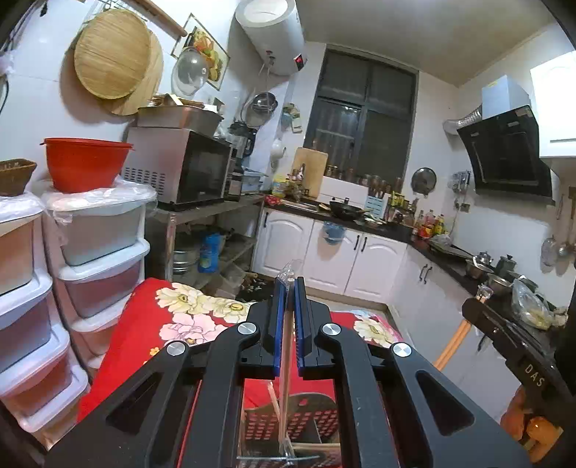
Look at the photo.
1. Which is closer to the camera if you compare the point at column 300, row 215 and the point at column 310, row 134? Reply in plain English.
The nearer one is the point at column 300, row 215.
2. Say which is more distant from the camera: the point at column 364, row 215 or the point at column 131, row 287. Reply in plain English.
That's the point at column 364, row 215.
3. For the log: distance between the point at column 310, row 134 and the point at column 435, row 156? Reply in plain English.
Best guess: 1.43 meters.
